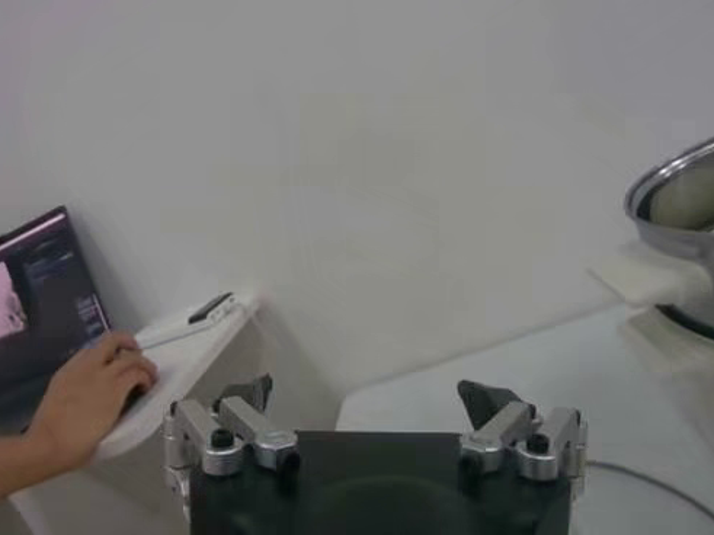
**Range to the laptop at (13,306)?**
76.4 centimeters

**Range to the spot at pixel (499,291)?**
68.8 centimeters

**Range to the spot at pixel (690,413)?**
44.7 centimeters

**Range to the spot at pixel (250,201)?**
69.5 centimeters

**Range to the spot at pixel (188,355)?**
58.8 centimeters

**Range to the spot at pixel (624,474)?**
41.7 centimeters

